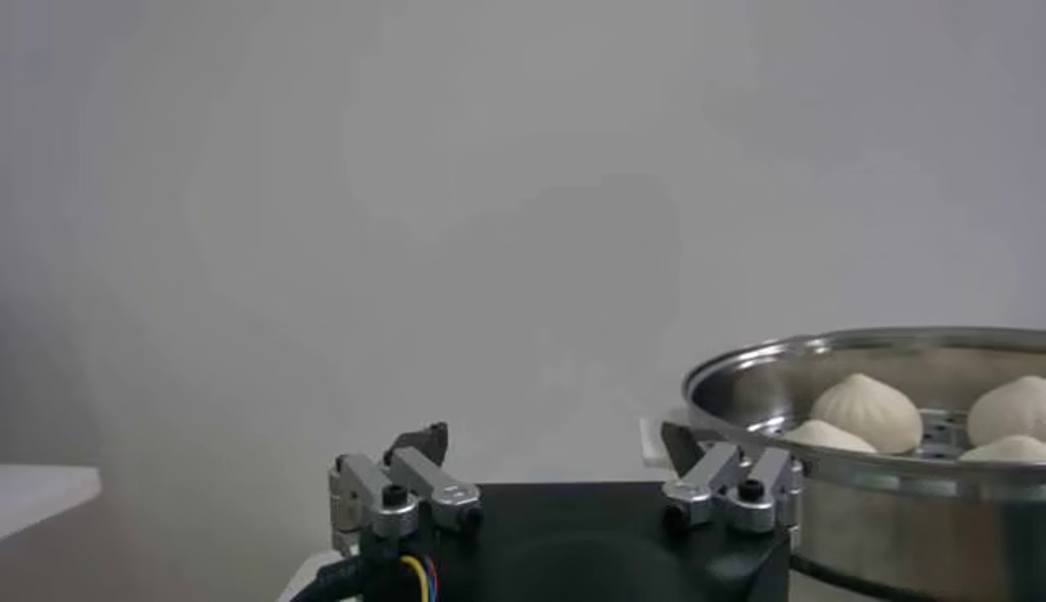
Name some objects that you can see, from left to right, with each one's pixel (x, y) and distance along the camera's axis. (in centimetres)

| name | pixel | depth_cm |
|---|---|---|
| white steamed bun | [811, 432] | 33.5 |
| white steamed bun | [883, 416] | 38.3 |
| stainless steel steamer pot | [929, 524] | 23.7 |
| white steamed bun | [1019, 406] | 32.8 |

